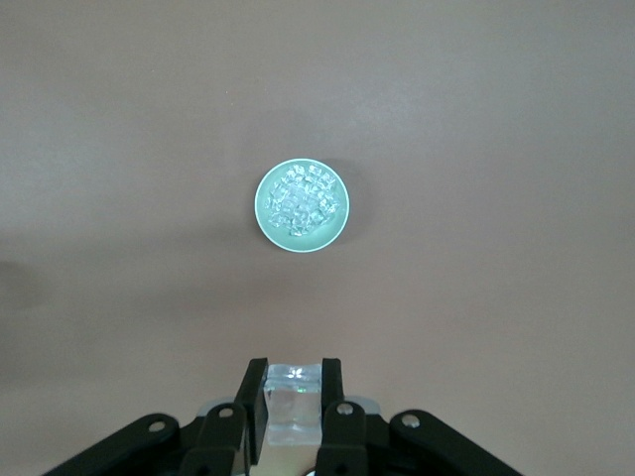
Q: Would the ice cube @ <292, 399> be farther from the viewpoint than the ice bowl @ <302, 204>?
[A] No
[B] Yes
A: A
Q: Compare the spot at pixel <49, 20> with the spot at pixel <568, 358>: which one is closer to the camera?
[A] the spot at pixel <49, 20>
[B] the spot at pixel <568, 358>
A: A
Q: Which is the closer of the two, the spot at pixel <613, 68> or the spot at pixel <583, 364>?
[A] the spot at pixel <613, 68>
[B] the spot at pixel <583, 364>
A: A
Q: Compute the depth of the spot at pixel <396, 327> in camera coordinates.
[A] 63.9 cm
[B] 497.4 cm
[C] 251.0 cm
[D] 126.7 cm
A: A
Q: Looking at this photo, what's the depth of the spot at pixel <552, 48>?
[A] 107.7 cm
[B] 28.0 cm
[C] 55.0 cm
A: C
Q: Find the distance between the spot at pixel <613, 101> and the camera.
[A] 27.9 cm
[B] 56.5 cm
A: B
